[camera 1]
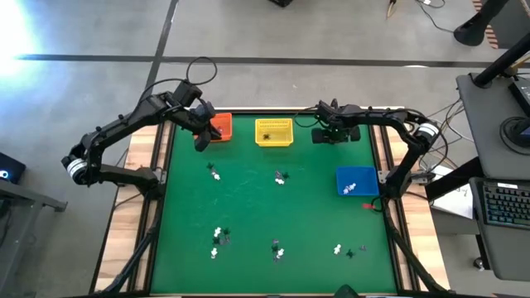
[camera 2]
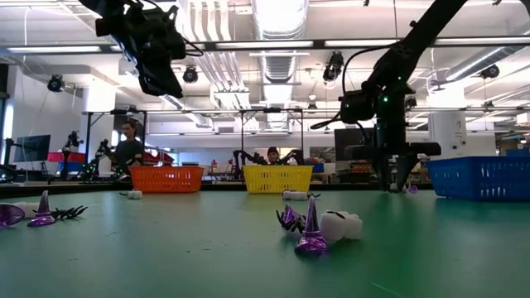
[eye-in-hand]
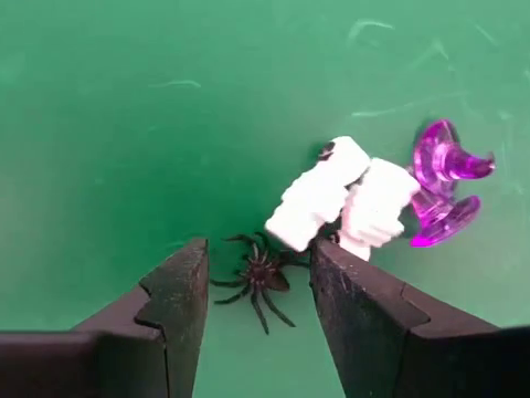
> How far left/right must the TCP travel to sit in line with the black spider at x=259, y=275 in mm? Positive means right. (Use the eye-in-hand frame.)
-3
